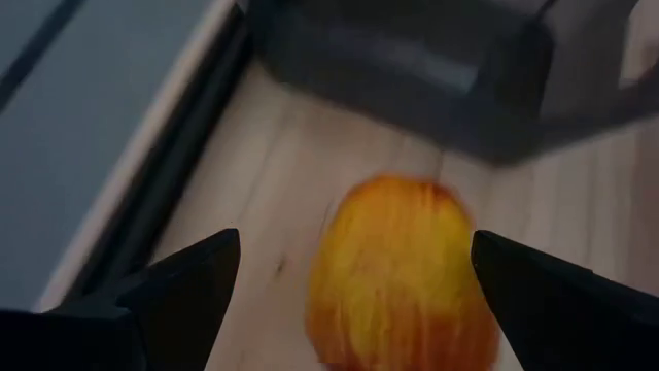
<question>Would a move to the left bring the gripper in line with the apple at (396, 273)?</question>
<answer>No</answer>
